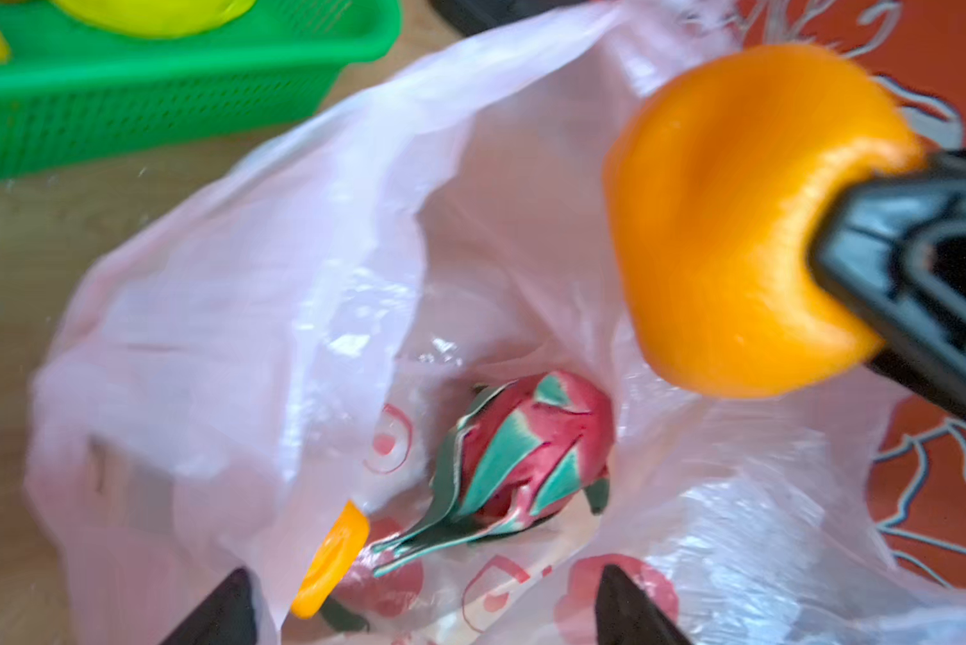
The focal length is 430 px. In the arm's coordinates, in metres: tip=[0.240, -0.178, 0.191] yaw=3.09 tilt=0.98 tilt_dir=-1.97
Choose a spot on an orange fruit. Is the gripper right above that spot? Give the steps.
Orange fruit: at (732, 160)
Going straight down, the gripper lands at: (273, 571)
Error right in the image: about 0.033 m
Error up in the image: about 0.072 m
Image right, in the arm's axes = (cos(yaw), sin(yaw)) = (cos(3.09), sin(3.09)) = (-0.999, 0.052)
Image up, in the arm's axes = (-sin(yaw), cos(yaw)) = (-0.052, -0.999)
Move = error right * image right + error up * image up = 0.033 * (-0.999, 0.052) + 0.072 * (-0.052, -0.999) = (-0.037, -0.070) m
New position = tip + move = (0.240, -0.178) + (-0.037, -0.070) = (0.203, -0.248) m
Length of the move = sqrt((-0.037)^2 + (-0.070)^2) = 0.079 m
Lined up (within 0.02 m)? 0.079 >= 0.02, so no
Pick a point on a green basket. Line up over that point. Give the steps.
Green basket: at (109, 104)
Going straight down, the gripper lands at: (273, 571)
Error right in the image: about -0.117 m
Error up in the image: about 0.200 m
Image right, in the arm's axes = (cos(yaw), sin(yaw)) = (cos(3.09), sin(3.09)) = (-0.999, 0.052)
Image up, in the arm's axes = (-sin(yaw), cos(yaw)) = (-0.052, -0.999)
Move = error right * image right + error up * image up = -0.117 * (-0.999, 0.052) + 0.200 * (-0.052, -0.999) = (0.106, -0.206) m
New position = tip + move = (0.240, -0.178) + (0.106, -0.206) = (0.346, -0.384) m
Length of the move = sqrt(0.106^2 + (-0.206)^2) = 0.232 m
Lined up before the move (within 0.02 m)? 0.232 >= 0.02, so no
